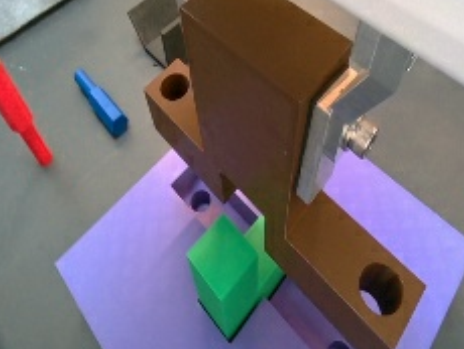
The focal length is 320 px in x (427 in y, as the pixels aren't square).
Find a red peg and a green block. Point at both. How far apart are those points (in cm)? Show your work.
Red peg: at (1, 87), depth ~ 29.0 cm
Green block: at (224, 267), depth ~ 17.9 cm
Gap across the image ~ 23.6 cm
Depth gap = 29.0 - 17.9 = 11.1 cm
Straight-line distance = sqrt(gap across the image**2 + depth gap**2) = sqrt(23.6**2 + 11.1**2) = 26.1 cm
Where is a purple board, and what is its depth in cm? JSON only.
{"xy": [130, 277], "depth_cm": 23.7}
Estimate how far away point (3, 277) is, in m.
0.302
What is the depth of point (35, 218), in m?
0.329
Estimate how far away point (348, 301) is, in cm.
15.3
